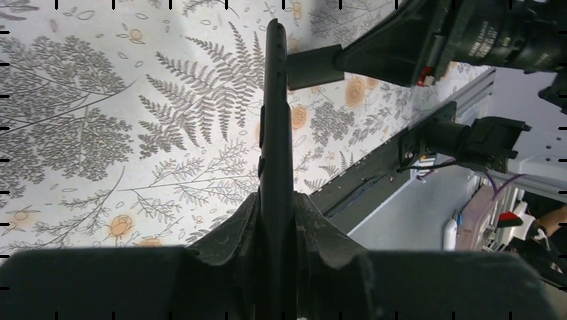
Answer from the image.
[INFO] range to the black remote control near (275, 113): 13 cm
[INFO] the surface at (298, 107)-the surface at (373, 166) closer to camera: the surface at (298, 107)
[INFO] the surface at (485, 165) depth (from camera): 46 cm
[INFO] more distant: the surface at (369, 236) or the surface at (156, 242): the surface at (369, 236)
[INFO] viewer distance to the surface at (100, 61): 21 cm
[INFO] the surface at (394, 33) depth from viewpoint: 27 cm
